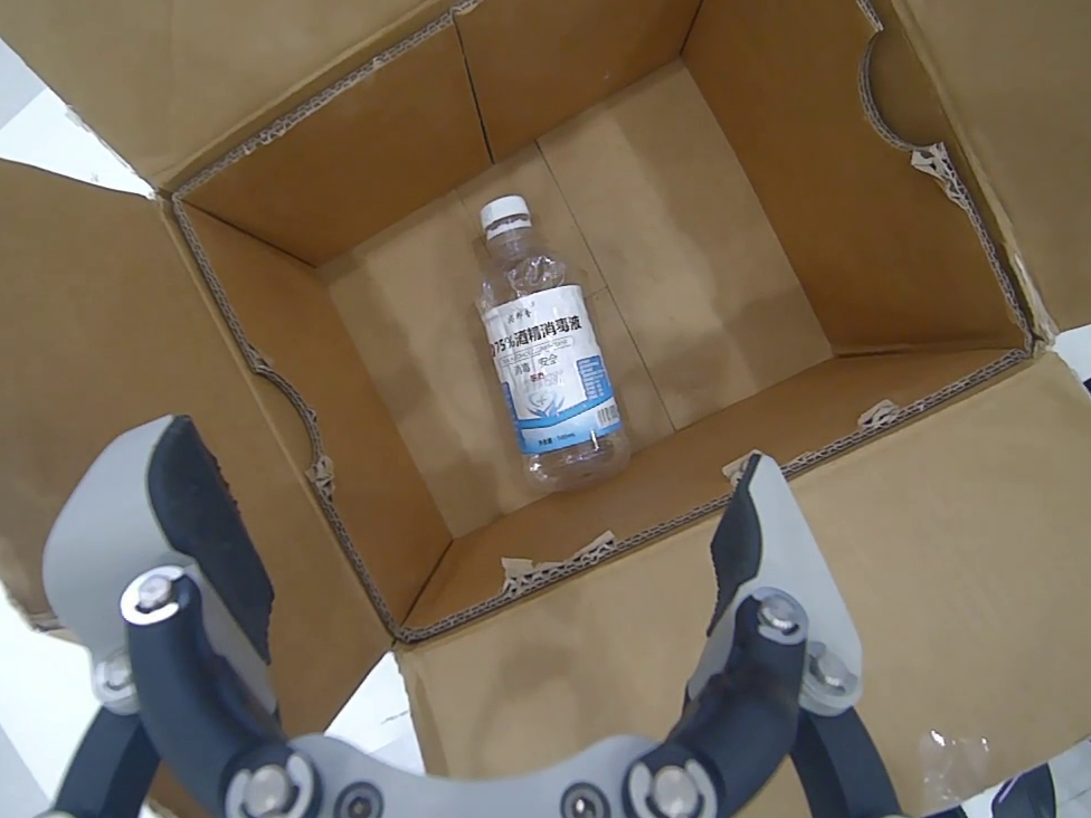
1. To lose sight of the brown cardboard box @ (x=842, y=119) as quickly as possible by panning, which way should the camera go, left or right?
Left.
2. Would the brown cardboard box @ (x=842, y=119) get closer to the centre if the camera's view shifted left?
No.
